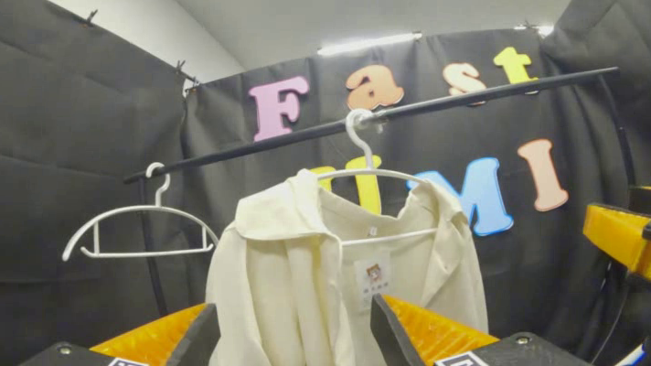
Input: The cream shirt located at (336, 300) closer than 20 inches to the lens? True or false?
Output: True
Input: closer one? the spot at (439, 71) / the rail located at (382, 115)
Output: The rail located at (382, 115)
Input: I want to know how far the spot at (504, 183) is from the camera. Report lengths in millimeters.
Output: About 905 millimeters
